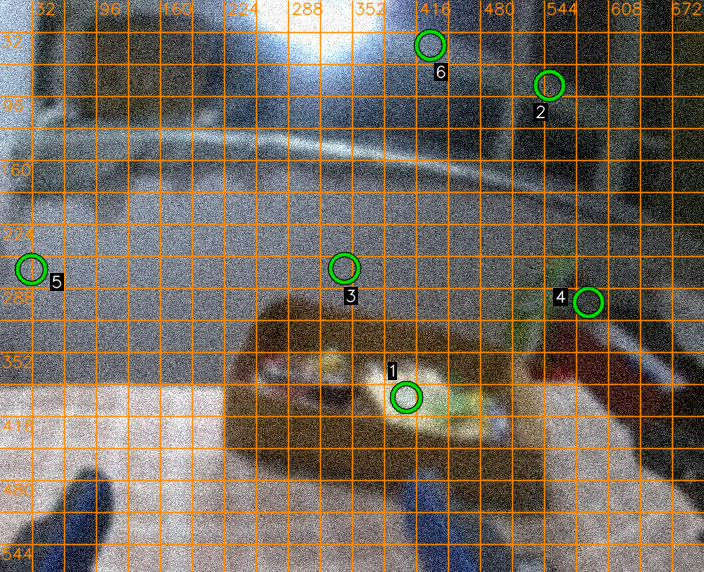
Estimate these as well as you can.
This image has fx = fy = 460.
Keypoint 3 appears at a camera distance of 87.1 cm.
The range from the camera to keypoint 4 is 101.9 cm.
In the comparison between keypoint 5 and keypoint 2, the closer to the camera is keypoint 5.
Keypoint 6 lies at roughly 152.2 cm from the camera.
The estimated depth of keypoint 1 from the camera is 38.5 cm.
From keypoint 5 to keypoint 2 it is 197.4 cm.
